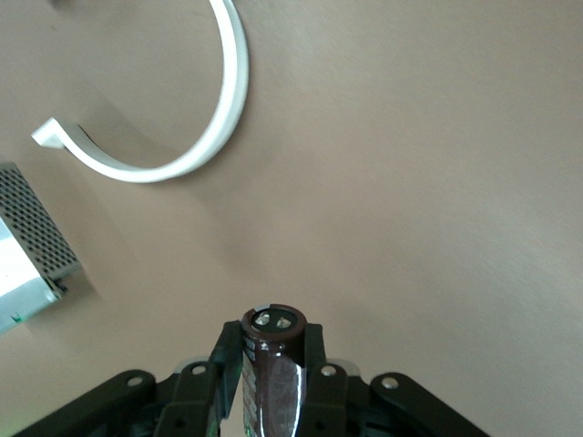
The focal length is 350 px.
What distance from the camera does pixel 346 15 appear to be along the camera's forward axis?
22.9 centimetres

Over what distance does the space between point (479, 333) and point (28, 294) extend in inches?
14.16

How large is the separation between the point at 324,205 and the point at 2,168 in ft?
0.906

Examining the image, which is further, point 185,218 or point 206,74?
point 185,218

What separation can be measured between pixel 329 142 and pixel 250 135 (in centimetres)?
5.9

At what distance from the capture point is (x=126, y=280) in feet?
1.024

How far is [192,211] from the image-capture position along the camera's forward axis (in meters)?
0.284

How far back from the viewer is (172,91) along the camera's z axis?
0.264 m

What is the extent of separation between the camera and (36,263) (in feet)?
0.932

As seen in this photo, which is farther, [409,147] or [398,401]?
[409,147]

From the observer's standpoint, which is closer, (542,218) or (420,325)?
(542,218)

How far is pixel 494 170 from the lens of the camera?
0.234 meters

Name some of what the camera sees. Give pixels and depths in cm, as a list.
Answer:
- dark brown capacitor (271, 370): 14.5 cm
- perforated metal box (28, 246): 28.5 cm
- white curved clip (206, 144): 24.5 cm

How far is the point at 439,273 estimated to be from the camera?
0.845 ft

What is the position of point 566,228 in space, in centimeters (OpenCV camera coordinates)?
(18.2, 0.4, 23.4)

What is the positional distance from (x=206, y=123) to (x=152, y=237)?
0.350 feet

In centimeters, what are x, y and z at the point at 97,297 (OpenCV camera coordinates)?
(-18.2, 6.9, 32.3)

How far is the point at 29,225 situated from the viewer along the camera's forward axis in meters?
0.295
